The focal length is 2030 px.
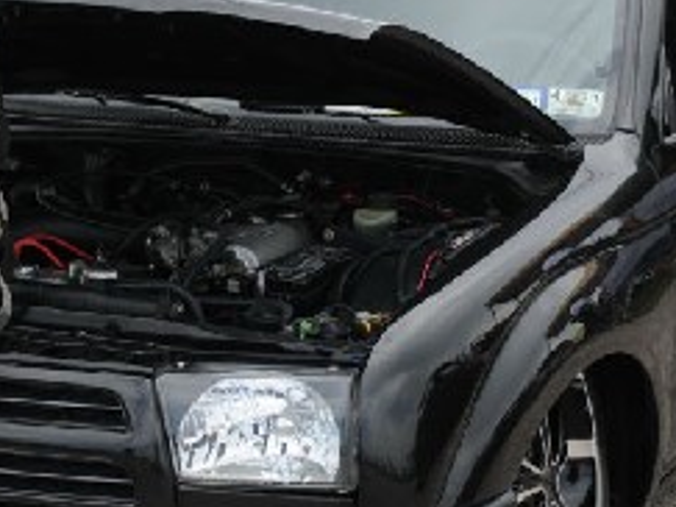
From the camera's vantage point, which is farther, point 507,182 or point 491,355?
point 507,182

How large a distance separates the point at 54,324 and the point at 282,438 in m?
0.48

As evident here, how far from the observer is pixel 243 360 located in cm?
328

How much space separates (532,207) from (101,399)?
102 centimetres

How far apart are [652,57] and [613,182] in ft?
1.43

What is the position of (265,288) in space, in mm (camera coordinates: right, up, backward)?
(-136, -66, -3822)

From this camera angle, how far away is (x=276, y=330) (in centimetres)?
351

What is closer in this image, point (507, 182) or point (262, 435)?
point (262, 435)

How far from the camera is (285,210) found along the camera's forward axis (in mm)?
4196

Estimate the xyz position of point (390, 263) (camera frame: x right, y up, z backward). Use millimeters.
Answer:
(102, -19, -3925)

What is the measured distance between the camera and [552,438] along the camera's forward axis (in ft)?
12.5

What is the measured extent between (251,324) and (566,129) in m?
0.97

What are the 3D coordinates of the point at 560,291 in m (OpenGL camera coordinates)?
(0.40, -0.07, -3.65)

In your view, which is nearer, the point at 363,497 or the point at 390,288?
the point at 363,497

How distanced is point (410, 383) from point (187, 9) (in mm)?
735

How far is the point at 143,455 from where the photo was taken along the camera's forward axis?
3217mm

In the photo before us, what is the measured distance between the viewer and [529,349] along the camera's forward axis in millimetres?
3486

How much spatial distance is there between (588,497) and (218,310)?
2.80 ft

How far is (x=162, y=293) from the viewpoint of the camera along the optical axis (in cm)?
360

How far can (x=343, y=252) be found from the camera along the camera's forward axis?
4.02 metres

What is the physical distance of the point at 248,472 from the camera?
3215 mm
